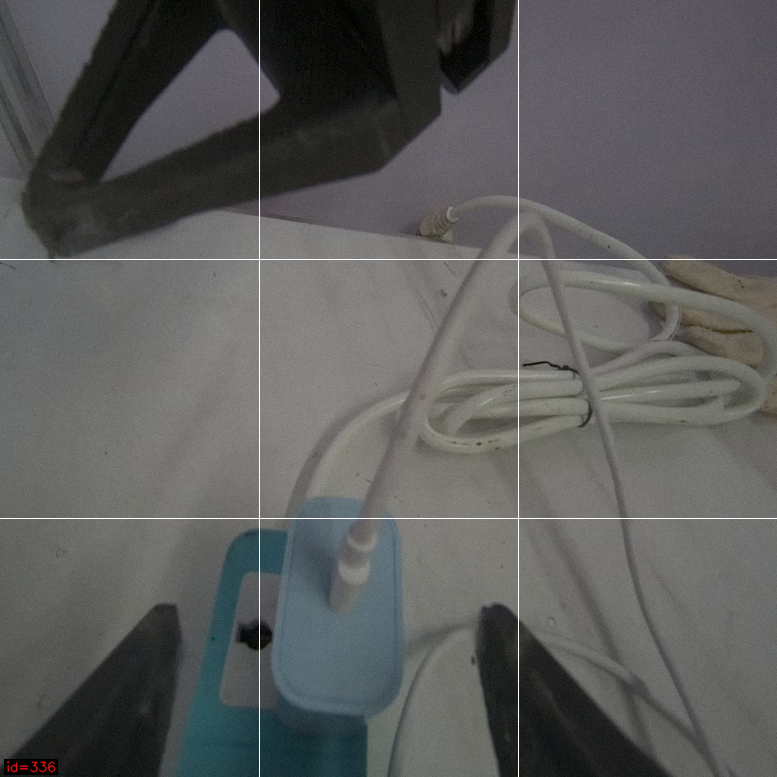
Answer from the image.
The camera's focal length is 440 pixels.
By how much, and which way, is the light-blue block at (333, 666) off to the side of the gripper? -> left by 0.1 cm
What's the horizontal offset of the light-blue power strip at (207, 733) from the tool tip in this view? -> left by 3.6 cm
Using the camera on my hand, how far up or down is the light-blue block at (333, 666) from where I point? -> down by 0.3 cm
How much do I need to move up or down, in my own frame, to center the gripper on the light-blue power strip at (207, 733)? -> down by 4.7 cm
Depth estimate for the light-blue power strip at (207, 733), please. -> 12.0 cm
